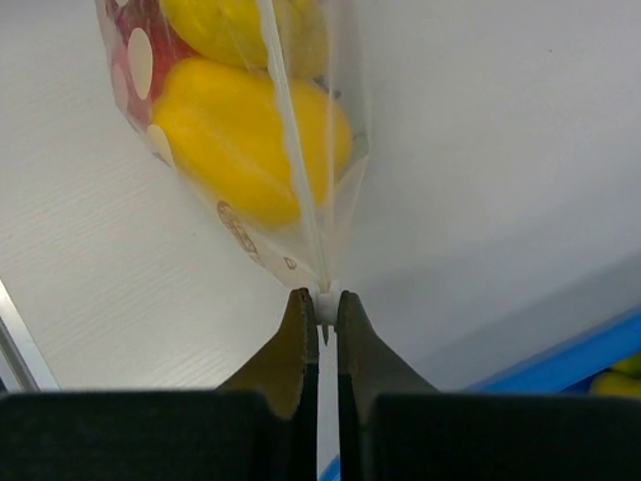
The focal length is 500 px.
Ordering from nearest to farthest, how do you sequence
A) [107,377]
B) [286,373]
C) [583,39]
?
[286,373]
[107,377]
[583,39]

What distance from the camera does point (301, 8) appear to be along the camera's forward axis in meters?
0.19

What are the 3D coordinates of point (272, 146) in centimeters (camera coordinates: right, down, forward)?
(-1.9, -3.8, 19.9)

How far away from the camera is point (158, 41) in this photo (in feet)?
0.67

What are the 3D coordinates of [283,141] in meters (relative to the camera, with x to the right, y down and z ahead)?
(-0.014, -0.039, 0.194)

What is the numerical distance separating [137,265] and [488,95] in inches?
12.08

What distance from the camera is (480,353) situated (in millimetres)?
372

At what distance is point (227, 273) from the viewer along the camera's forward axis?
14.13 inches

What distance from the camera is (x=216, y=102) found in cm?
20.0

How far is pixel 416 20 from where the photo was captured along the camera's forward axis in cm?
41.2

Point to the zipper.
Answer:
[282, 118]

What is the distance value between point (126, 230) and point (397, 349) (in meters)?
0.21

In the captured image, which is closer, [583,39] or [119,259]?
[119,259]

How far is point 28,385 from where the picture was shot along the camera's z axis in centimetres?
33.4

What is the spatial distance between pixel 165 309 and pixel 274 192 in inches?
7.36

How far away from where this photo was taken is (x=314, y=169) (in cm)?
19.2

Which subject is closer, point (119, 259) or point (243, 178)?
point (243, 178)

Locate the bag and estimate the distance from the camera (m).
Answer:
[241, 131], 0.201 m

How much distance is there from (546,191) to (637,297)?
4.49 inches
